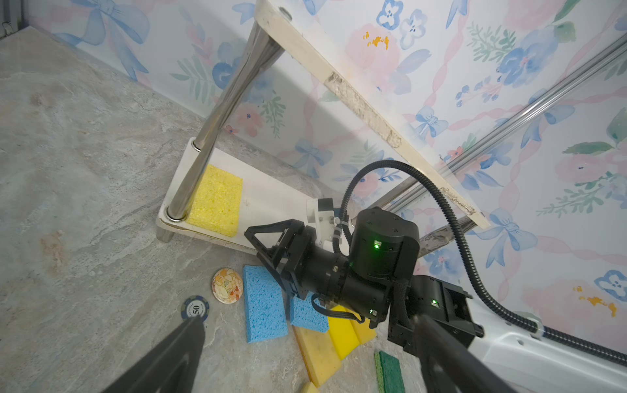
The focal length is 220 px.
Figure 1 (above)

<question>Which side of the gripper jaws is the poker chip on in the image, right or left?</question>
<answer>left</answer>
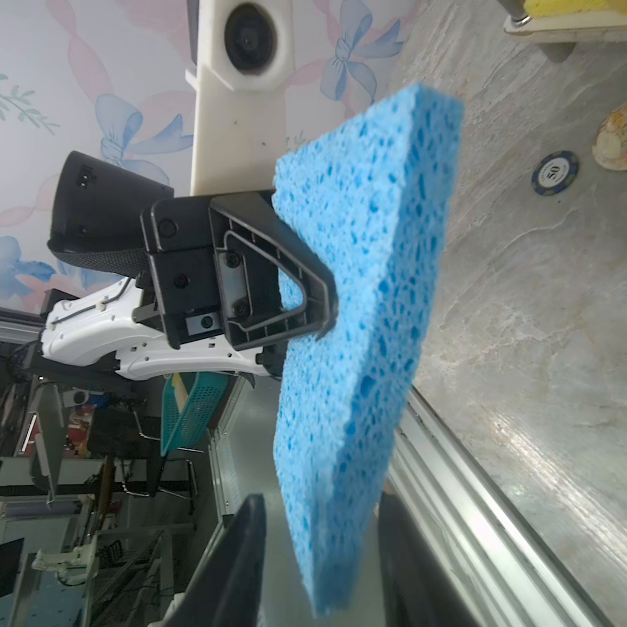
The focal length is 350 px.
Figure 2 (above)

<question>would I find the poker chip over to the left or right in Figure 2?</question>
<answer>right</answer>
